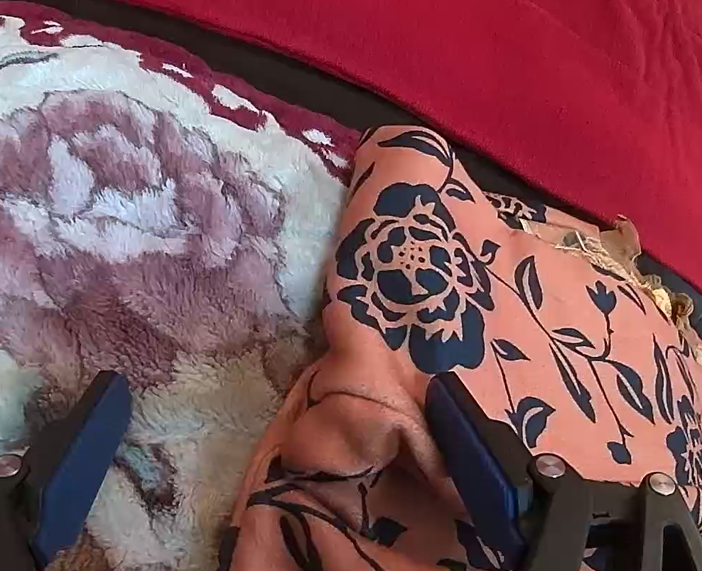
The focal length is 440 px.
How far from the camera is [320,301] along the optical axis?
0.535 feet

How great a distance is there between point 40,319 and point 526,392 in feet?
0.51

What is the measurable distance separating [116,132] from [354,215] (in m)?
0.10

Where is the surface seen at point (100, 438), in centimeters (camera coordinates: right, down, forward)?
(-5.3, 3.5, 8.0)

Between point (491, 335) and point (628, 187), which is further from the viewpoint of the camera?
point (628, 187)

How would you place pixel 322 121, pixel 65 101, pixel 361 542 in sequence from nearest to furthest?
pixel 361 542 → pixel 65 101 → pixel 322 121

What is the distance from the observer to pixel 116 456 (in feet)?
0.31

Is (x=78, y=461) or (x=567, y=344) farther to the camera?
(x=567, y=344)

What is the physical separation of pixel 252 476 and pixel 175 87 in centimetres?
18.4

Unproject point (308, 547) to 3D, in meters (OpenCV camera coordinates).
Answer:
(-0.008, 0.065, 0.094)

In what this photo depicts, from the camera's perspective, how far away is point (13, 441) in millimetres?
78

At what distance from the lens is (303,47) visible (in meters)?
0.27

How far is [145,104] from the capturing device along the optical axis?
0.547 ft

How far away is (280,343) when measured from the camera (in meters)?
0.14

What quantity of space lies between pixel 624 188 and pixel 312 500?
34.3 centimetres

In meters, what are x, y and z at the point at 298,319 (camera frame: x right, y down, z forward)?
(-0.018, 0.012, 0.153)

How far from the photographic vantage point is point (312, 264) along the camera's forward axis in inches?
6.72

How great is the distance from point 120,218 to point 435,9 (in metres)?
0.27

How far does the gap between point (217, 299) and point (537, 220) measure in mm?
200

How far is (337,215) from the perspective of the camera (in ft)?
0.64

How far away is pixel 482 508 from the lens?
0.261 ft

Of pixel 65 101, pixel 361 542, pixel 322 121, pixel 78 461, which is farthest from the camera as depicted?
pixel 322 121

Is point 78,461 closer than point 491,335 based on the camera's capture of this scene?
Yes
